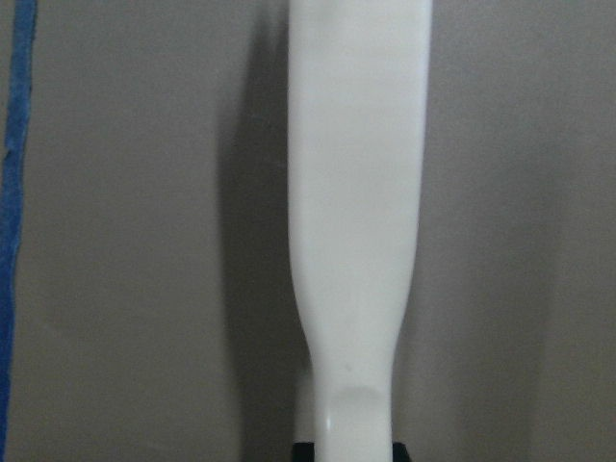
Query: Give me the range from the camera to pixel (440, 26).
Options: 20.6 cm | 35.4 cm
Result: 20.6 cm
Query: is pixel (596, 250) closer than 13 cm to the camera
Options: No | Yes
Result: No
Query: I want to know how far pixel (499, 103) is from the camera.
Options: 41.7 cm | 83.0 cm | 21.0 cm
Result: 21.0 cm
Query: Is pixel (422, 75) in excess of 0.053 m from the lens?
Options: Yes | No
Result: Yes
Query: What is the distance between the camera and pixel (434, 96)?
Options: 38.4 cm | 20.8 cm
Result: 20.8 cm
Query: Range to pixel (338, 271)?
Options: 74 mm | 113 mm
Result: 113 mm
